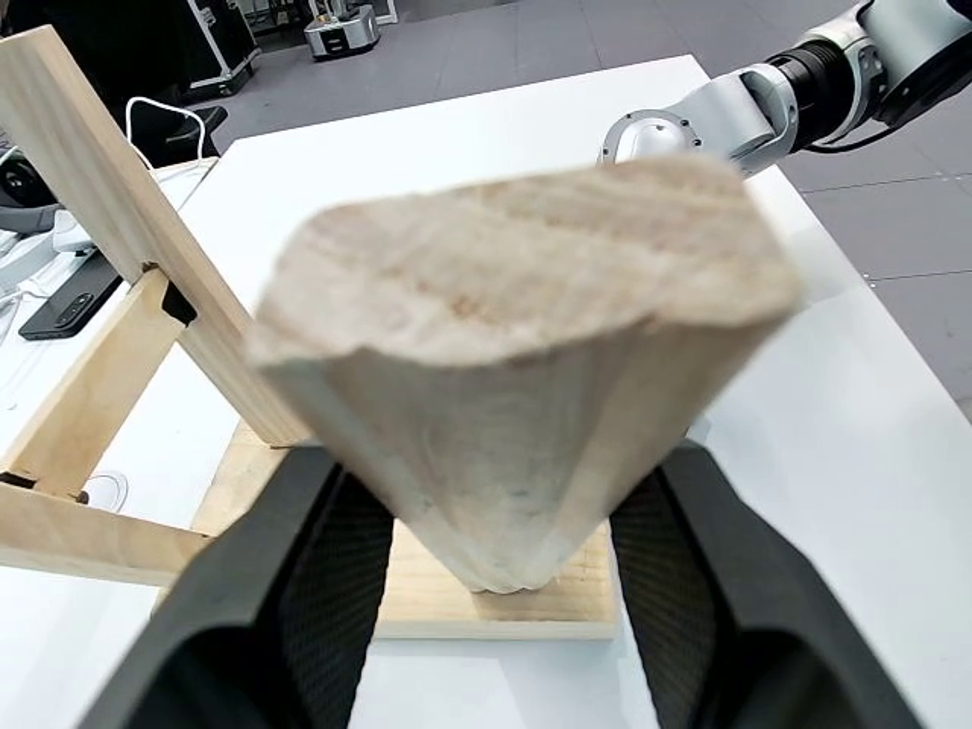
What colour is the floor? Grey
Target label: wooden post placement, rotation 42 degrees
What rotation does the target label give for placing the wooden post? The label gives a rotation of 42 degrees.
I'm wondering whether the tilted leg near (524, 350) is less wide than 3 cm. No.
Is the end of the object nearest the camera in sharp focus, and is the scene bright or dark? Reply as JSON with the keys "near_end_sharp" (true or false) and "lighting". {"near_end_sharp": false, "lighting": "bright"}
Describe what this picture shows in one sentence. A dark two-fingered gripper is around a pale wooden piece above a wooden board on a white table, with a wooden frame to the left and part of a white robot arm at the upper right.
